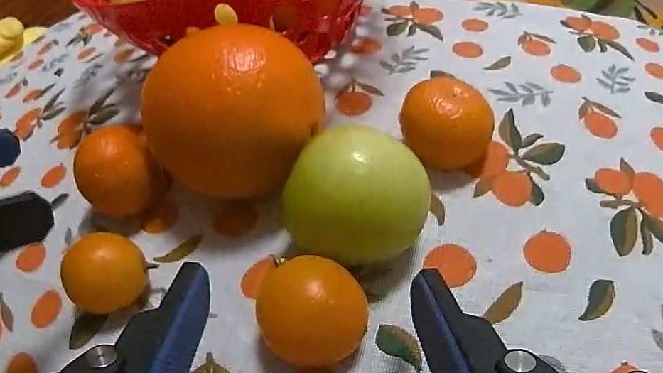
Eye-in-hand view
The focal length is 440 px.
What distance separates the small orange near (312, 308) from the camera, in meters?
0.124 m

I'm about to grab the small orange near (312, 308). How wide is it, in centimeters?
3.5 cm

